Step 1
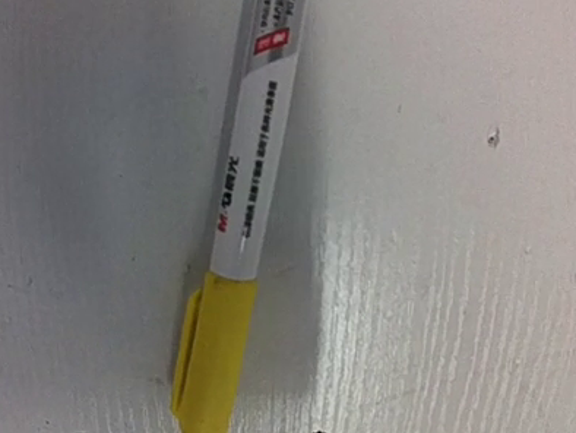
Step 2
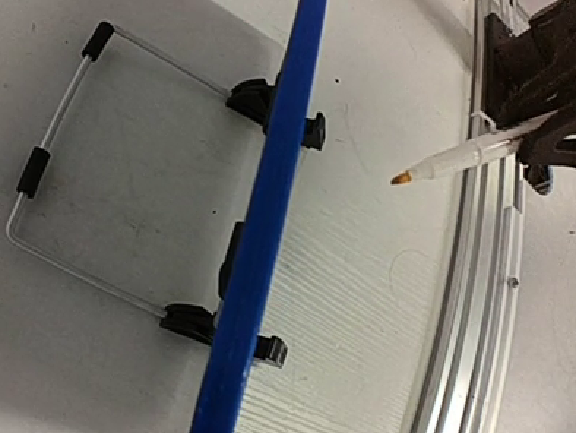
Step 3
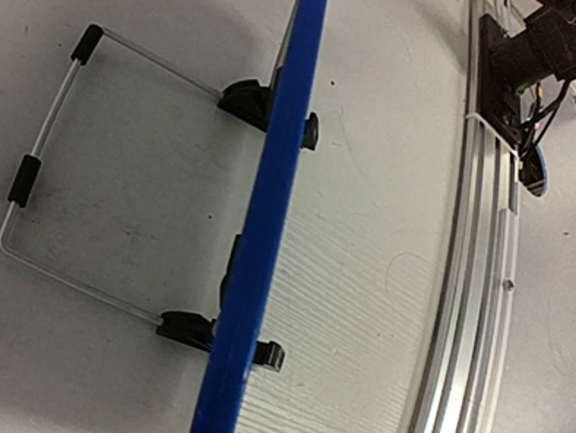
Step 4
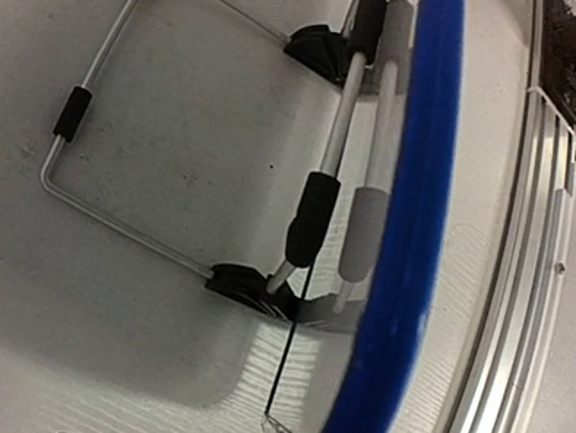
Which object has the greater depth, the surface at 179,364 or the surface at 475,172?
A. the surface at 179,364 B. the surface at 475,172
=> B
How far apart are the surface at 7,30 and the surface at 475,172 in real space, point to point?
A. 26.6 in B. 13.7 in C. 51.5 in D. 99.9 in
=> B
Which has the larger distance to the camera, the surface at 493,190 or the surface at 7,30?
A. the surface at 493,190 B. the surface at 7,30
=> A
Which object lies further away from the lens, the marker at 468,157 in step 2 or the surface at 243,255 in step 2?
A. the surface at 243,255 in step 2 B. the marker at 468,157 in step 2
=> B
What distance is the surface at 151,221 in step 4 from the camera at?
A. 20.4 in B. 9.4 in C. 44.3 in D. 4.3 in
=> B
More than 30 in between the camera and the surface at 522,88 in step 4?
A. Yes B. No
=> B
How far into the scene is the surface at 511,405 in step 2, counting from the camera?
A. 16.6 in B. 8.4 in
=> A
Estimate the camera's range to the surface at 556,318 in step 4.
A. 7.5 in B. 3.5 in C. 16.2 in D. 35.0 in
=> C
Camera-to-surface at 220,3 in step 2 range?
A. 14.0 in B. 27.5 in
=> A
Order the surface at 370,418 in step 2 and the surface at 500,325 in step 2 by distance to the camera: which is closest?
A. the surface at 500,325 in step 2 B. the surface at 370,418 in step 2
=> B
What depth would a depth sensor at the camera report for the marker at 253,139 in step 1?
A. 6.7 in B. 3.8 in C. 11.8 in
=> B
